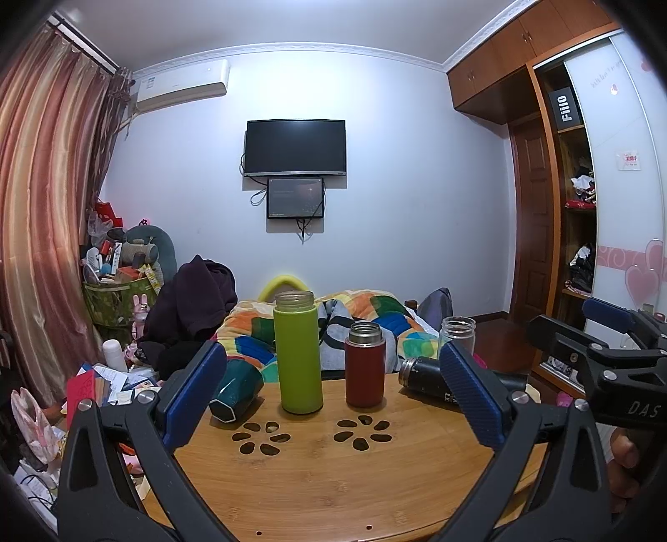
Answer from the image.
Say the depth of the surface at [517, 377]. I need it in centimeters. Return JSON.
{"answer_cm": 27.3}

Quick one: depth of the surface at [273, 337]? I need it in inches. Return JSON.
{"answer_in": 34.4}

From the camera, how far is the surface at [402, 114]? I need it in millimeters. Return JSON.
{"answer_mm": 1833}

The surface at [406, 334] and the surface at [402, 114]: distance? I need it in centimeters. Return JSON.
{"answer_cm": 185.3}

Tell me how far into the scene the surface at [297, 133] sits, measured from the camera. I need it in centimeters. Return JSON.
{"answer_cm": 168.6}

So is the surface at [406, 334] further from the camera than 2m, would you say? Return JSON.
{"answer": false}

